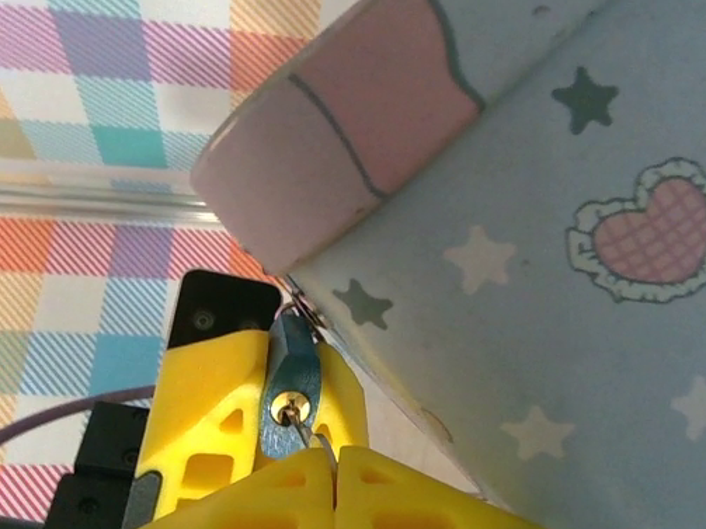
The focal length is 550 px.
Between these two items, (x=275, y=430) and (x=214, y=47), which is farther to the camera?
(x=214, y=47)

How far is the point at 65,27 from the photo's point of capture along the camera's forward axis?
550mm

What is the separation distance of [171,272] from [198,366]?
0.731 m

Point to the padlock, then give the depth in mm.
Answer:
[291, 379], 112 mm

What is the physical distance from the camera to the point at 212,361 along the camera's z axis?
12.6 centimetres

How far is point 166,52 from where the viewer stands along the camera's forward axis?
0.586 m

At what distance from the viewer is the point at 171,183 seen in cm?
81.6

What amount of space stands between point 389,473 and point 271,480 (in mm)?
17

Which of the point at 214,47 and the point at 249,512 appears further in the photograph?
the point at 214,47

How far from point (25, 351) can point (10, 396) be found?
62 millimetres

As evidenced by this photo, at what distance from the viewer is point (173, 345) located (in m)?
0.202

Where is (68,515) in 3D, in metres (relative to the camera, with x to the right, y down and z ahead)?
(-0.084, 0.074, 0.155)

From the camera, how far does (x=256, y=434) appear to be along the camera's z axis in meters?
0.119

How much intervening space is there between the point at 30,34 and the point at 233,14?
0.218 meters

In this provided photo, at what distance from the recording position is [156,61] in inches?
23.56

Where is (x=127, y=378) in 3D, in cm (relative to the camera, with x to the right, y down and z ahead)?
(-31.1, 15.7, 74.1)

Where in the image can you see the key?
(326,442)

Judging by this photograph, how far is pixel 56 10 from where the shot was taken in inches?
20.95

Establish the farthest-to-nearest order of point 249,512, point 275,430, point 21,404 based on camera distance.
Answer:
1. point 21,404
2. point 275,430
3. point 249,512
